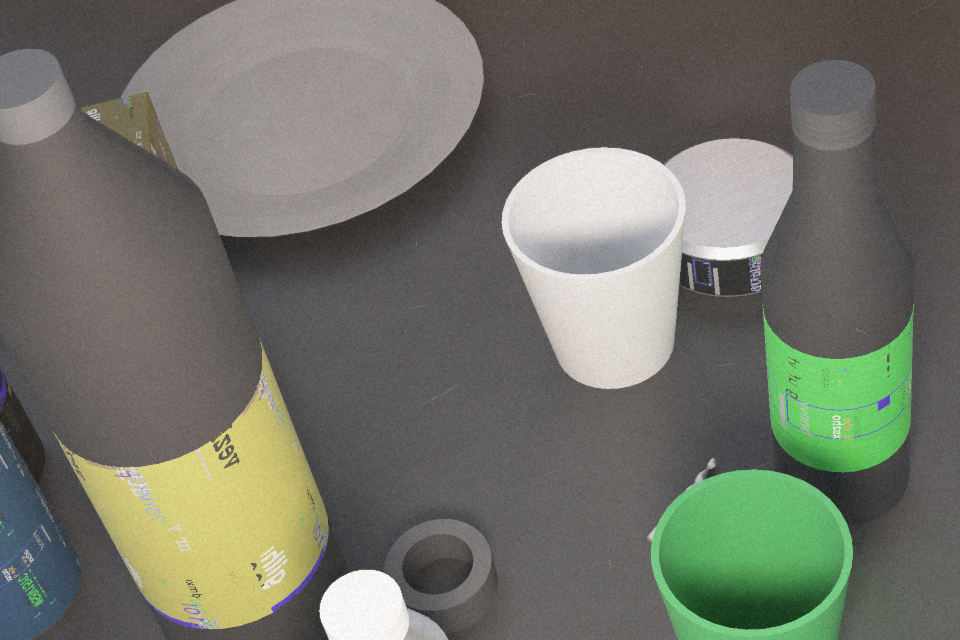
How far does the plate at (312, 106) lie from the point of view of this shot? 1039 mm
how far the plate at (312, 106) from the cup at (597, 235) 237 mm
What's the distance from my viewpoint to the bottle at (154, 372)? 647 mm
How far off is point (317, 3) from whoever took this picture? 1086 mm
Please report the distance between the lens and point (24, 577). 797 mm
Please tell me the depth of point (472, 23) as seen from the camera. 1072 mm
